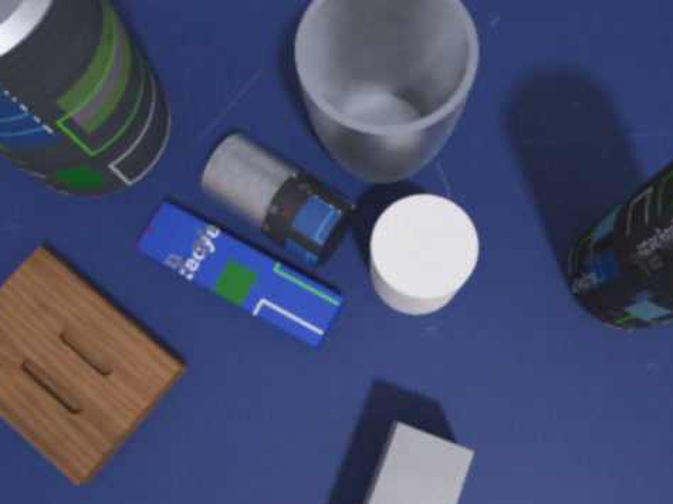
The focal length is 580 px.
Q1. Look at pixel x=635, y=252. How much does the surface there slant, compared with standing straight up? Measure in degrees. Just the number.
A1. 0

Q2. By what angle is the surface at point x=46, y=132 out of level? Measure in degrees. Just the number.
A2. 90

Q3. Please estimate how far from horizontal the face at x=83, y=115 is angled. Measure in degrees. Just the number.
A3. 90

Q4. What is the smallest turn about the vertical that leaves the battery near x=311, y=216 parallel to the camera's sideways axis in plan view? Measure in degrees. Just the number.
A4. 34

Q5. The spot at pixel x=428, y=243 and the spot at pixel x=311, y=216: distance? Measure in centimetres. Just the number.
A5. 5

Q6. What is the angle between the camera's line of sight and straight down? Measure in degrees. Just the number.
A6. 15

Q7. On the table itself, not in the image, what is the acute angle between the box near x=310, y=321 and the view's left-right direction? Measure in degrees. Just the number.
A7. 29

